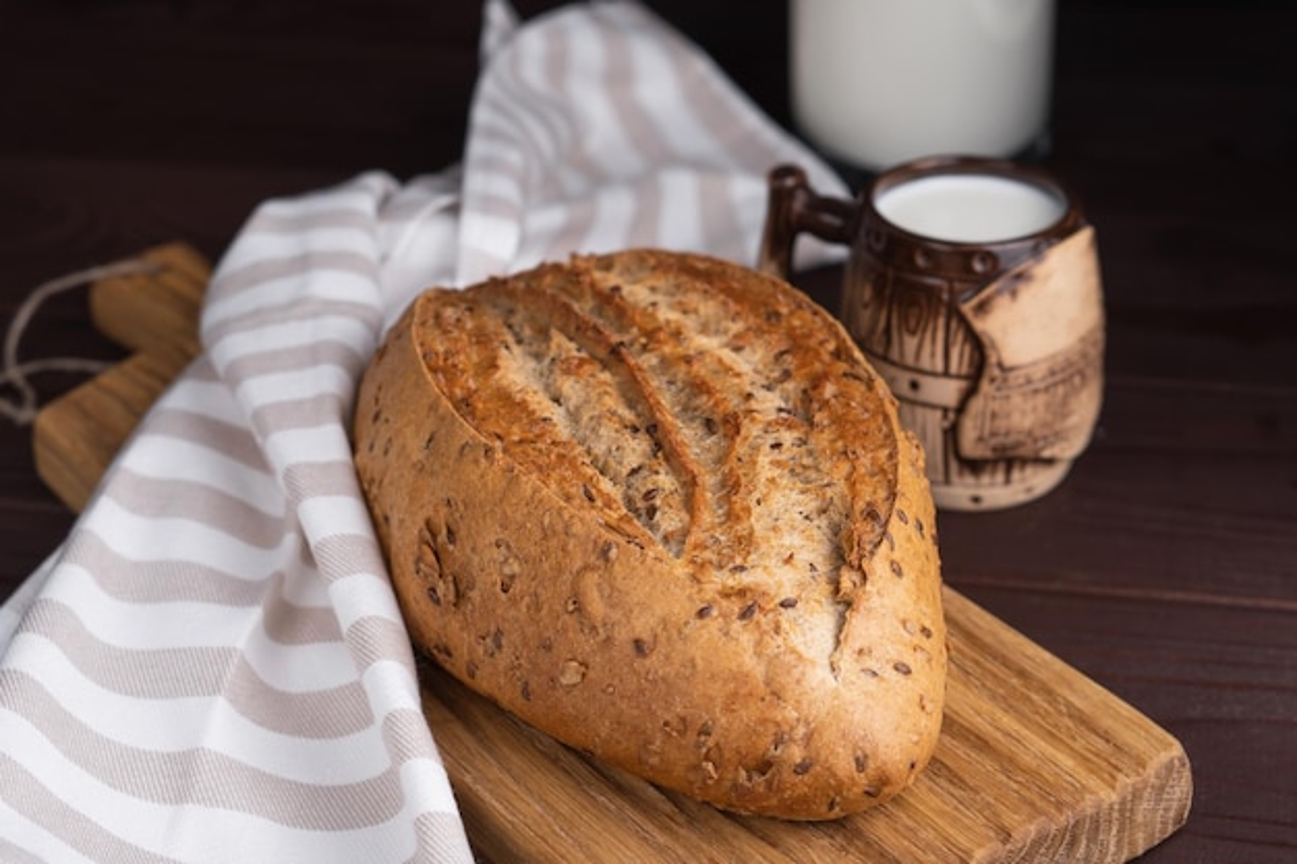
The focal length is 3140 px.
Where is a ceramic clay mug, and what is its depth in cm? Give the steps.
Location: (968, 311)
Endpoints: (881, 175), (1068, 469)
Span in pixels = √((1068 - 881)² + (469 - 175)²) = 348 px
Physical span ≈ 11.4 cm
Distance from the camera = focal length · physical span / span in pixels = 3140 · 11.4 / 348 = 102.9 cm
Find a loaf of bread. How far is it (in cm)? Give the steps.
Location: (666, 525)
Endpoints: (405, 313), (935, 744)
Span in pixels = √((935 - 405)² + (744 - 313)²) = 683 px
Physical span ≈ 20.0 cm
Distance from the camera = focal length · physical span / span in pixels = 3140 · 20.0 / 683 = 91.9 cm
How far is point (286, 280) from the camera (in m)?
1.09
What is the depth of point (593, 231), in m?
1.19
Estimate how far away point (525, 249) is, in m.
1.16
